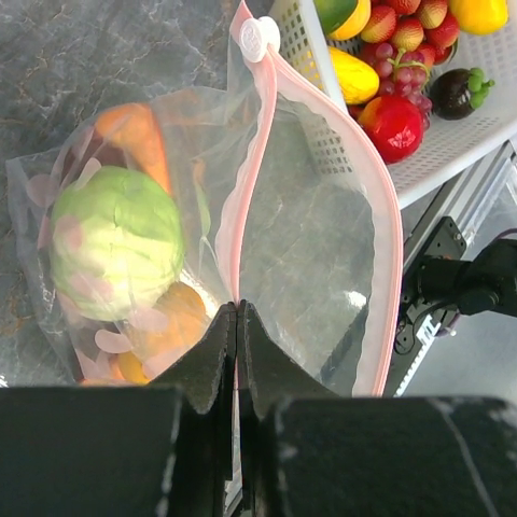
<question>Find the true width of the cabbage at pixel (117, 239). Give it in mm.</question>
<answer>About 78 millimetres</answer>
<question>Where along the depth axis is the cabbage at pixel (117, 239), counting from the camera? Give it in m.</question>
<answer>About 0.245 metres</answer>
